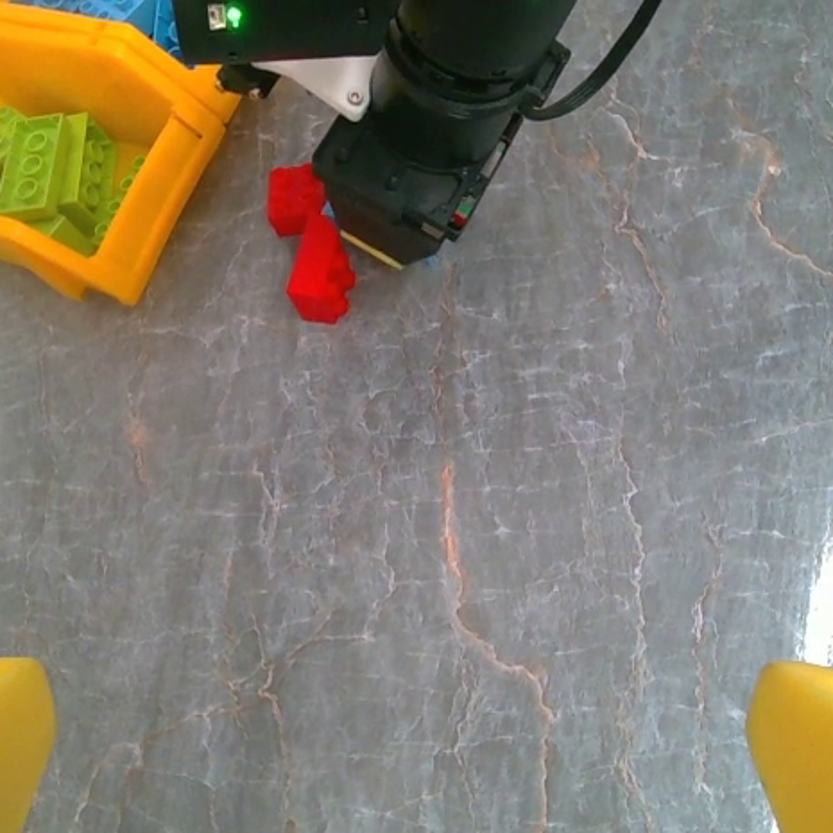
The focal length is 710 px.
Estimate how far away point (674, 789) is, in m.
0.282
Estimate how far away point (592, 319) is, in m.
0.352
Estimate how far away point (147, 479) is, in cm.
36.9
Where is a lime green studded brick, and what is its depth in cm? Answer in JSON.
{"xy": [36, 160], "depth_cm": 39.6}
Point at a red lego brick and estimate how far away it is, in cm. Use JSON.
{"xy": [296, 188], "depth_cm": 38.5}
